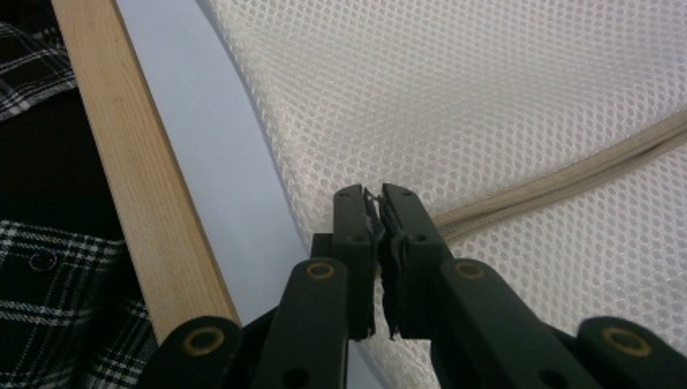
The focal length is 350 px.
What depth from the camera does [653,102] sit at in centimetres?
14.5

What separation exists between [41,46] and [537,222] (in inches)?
10.77

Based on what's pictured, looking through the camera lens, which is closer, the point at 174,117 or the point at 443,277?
the point at 443,277

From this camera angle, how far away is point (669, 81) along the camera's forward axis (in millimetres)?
147

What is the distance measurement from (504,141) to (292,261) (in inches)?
3.76

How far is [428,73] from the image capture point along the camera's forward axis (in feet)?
0.498

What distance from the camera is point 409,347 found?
0.100 m

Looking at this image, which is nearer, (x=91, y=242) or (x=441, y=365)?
(x=441, y=365)

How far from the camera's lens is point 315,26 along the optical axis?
155 mm

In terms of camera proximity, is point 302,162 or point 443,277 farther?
point 302,162

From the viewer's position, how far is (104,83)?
164mm

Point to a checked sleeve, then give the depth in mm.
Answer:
(51, 243), 163 mm

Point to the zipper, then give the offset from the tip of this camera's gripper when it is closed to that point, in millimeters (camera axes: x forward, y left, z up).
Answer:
(569,172), offset (24, -80, 15)

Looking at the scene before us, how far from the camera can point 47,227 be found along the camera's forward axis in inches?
6.51

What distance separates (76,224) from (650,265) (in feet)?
0.798

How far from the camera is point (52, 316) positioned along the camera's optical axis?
0.156m

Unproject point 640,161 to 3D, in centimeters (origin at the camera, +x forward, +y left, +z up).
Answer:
(14.0, -11.9, 1.3)

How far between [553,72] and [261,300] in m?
0.154

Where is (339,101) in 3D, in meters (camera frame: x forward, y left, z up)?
(0.145, 0.001, 0.038)
